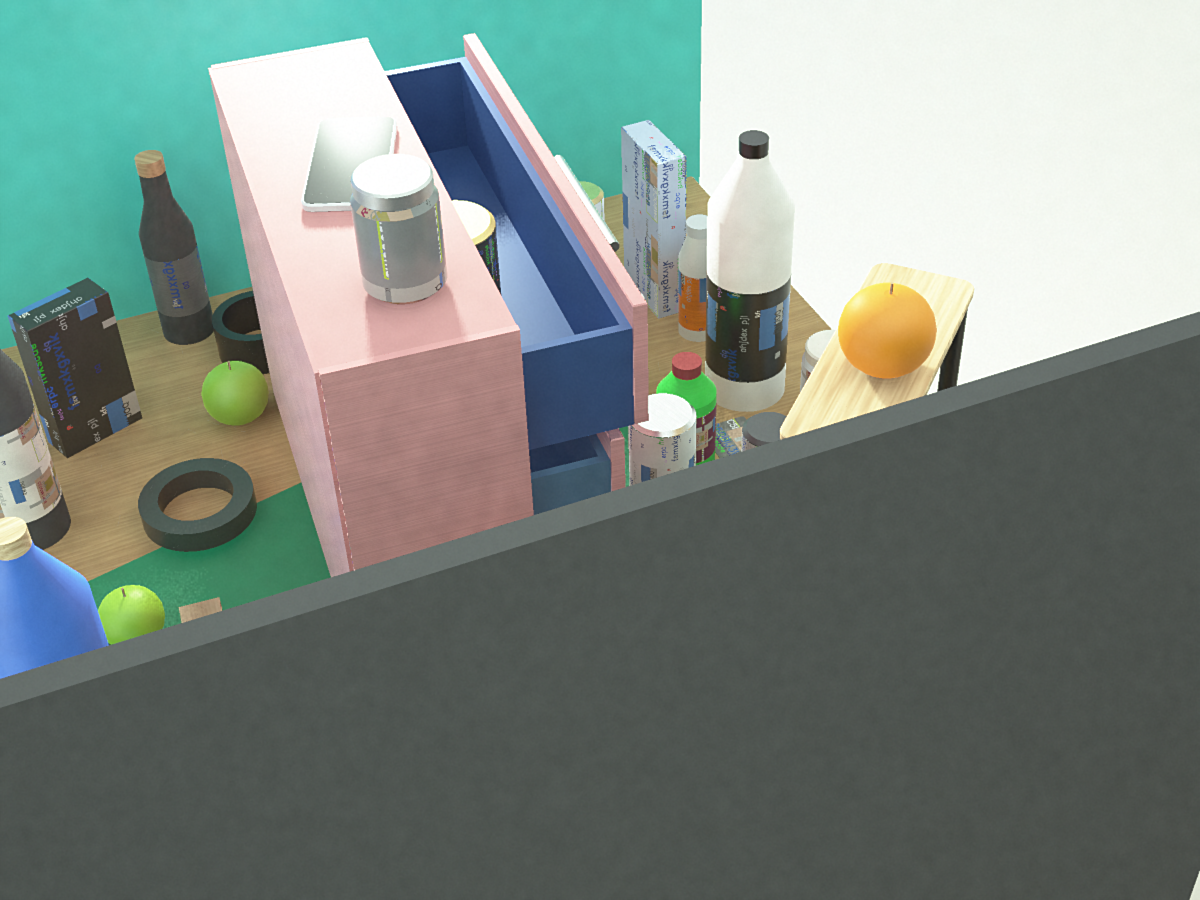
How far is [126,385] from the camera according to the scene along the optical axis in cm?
175.7

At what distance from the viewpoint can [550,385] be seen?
128.8cm

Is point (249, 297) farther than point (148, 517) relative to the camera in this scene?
Yes

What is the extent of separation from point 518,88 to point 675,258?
0.988 ft

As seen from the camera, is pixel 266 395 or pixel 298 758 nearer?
pixel 298 758

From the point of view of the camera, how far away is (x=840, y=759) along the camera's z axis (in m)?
1.153

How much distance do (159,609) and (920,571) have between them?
30.34 inches

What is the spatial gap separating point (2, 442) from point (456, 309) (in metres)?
0.551

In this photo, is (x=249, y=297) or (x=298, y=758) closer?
(x=298, y=758)

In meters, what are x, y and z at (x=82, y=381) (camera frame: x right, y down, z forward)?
(-0.542, -0.072, 1.713)

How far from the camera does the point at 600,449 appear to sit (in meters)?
1.370

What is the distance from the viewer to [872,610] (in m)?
1.062

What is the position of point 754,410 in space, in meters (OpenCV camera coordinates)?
(0.167, -0.043, 1.773)

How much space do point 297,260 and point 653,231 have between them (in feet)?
2.033

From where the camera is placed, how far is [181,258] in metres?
1.825

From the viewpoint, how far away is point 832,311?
3.191 meters

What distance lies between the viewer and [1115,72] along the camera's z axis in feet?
12.775
